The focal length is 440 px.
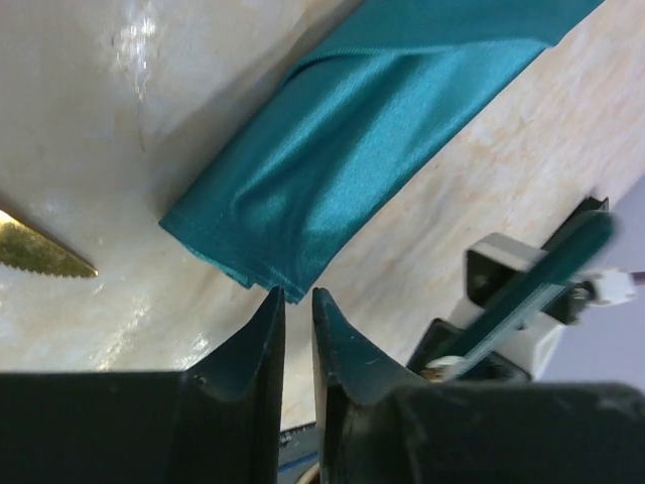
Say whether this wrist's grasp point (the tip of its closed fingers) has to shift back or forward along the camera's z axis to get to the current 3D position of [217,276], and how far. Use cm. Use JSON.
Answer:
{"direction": "forward", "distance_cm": 3.4}

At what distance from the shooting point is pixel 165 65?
0.370 ft

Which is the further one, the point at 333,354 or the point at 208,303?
the point at 208,303

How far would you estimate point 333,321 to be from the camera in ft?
0.360

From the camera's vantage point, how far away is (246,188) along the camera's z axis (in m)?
0.143

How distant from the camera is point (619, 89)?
1.275ft

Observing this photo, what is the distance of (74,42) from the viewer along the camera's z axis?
3.75 inches

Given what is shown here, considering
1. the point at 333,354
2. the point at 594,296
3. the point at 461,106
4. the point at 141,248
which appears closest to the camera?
the point at 333,354

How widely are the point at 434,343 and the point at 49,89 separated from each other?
21.1 centimetres

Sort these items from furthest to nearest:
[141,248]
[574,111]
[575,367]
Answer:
[575,367], [574,111], [141,248]

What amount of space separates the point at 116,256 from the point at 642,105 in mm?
550

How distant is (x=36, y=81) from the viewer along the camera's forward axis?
9.5cm

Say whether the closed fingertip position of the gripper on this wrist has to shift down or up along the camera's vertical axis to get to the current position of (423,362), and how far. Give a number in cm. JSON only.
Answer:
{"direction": "down", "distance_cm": 4.6}

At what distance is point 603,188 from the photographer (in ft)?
2.065

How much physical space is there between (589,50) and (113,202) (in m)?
0.309

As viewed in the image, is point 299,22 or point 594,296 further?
point 594,296

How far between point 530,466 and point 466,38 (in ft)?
0.502

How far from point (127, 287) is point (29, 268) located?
3.6cm

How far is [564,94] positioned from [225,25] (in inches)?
11.05

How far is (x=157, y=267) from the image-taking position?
157mm

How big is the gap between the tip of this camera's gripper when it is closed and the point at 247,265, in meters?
0.028

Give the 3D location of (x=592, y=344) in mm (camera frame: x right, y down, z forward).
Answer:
(506, 193, 841)

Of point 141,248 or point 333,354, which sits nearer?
point 333,354

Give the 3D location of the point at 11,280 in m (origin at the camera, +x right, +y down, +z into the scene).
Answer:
(-0.090, 0.011, 0.121)

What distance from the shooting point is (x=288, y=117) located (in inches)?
5.45

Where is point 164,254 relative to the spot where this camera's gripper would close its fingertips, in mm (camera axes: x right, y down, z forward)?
(-49, -15, 6)

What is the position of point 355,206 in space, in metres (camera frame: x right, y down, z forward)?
(0.013, -0.015, 0.183)
